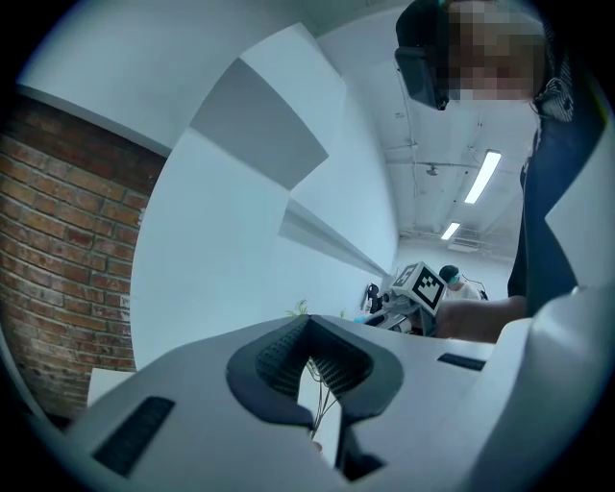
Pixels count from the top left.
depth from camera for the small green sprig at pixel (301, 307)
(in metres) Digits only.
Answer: 0.930
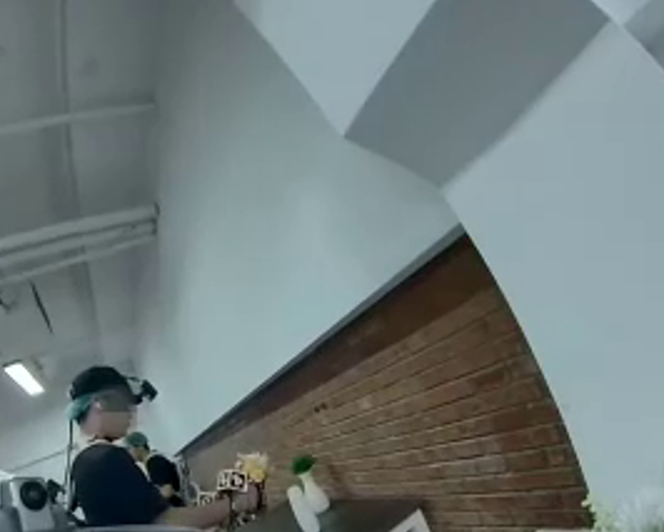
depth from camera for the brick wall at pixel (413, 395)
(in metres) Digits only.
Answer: 1.055
